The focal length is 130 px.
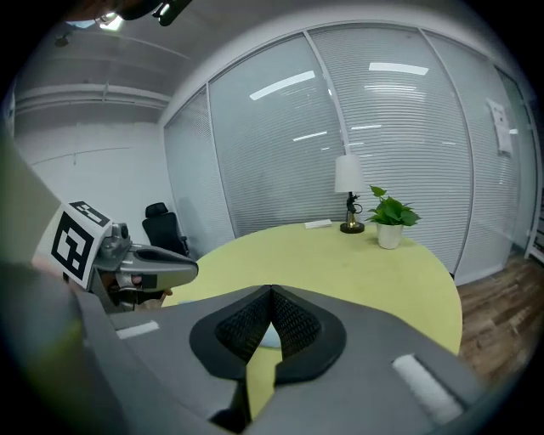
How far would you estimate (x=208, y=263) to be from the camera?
1.797ft

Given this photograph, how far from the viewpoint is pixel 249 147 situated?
3.166ft

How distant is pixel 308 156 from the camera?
813 mm

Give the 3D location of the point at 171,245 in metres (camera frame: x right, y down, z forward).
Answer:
(-1.469, 0.393, 1.573)

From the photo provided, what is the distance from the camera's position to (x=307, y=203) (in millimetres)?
908

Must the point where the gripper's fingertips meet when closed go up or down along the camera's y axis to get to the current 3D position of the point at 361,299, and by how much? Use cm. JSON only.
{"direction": "down", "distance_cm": 13.0}

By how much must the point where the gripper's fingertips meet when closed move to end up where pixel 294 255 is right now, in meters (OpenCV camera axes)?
(0.096, 0.092, 0.392)

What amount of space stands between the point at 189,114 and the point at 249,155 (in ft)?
3.695

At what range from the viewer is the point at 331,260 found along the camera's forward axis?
410 mm

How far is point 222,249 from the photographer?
694mm

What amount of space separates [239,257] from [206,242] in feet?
4.052

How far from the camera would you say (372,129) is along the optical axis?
58.6 cm

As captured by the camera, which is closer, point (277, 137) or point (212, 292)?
point (212, 292)

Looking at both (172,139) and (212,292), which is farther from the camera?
(172,139)

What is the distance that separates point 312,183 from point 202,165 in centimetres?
114.3

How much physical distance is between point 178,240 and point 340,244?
2046 mm

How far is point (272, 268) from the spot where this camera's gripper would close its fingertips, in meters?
0.352

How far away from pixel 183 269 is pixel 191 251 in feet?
6.881

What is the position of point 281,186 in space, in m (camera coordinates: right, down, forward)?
(0.073, -0.246, 0.952)

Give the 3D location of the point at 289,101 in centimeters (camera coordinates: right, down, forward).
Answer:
(12.5, -85.4, 73.6)

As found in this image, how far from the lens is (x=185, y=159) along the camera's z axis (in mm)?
1329

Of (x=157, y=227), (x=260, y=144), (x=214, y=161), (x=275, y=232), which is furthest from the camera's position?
(x=157, y=227)

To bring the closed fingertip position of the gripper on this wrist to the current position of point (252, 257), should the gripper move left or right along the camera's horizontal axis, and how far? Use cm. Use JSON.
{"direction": "left", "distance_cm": 7.8}

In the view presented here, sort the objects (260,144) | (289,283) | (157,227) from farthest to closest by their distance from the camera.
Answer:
(157,227), (260,144), (289,283)

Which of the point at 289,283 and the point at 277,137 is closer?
the point at 289,283

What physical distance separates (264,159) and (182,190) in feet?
4.209

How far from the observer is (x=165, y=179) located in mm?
1590
